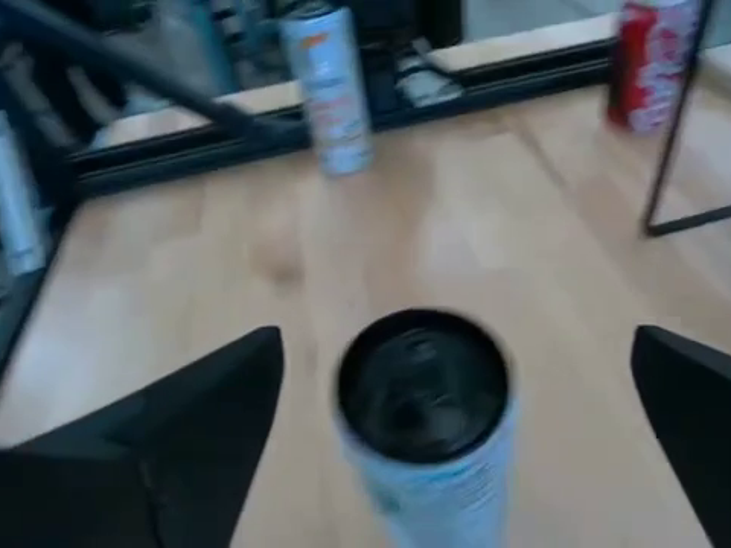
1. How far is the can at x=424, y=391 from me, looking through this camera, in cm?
15.5 cm
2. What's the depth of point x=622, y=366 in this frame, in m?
0.304 m
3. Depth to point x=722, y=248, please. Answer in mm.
355 mm
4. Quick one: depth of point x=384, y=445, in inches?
5.7 in
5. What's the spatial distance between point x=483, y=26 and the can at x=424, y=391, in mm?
3092 mm
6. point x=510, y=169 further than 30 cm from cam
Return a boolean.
true
